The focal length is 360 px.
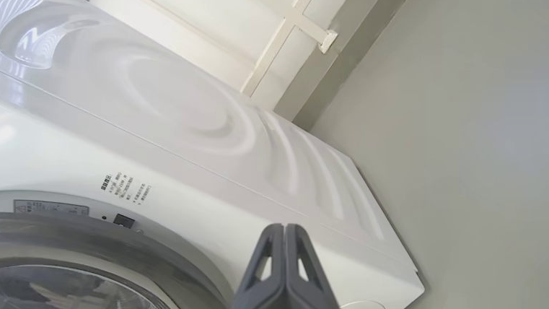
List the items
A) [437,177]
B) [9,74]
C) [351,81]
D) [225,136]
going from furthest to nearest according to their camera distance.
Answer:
[351,81] > [437,177] > [225,136] > [9,74]

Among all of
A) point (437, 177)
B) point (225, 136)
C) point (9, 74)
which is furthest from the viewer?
point (437, 177)

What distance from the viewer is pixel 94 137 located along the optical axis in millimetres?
343

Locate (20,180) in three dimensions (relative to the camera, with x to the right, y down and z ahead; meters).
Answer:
(-0.254, 0.026, 0.345)

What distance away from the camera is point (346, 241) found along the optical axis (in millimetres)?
463

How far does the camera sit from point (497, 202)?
47.3 centimetres

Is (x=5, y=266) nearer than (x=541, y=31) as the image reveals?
Yes

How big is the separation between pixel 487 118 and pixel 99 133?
21.60 inches

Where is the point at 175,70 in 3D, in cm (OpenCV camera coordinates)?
(-16.3, -13.9, 59.1)

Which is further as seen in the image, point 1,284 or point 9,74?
point 1,284

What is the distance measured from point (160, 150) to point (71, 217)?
4.34 inches

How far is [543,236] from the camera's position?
40.3cm

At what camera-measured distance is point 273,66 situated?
3.695 ft

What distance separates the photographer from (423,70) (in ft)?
2.45

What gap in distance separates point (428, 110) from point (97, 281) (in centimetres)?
62.7

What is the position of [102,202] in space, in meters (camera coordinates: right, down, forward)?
(-0.181, 0.051, 0.365)

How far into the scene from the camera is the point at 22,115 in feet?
1.04

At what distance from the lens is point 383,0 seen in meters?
0.92

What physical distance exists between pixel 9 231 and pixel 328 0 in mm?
1031

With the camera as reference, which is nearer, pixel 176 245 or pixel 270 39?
pixel 176 245

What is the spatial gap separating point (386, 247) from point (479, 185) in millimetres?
163

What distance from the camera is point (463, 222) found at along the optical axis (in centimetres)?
50.8

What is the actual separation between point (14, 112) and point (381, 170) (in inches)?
24.25
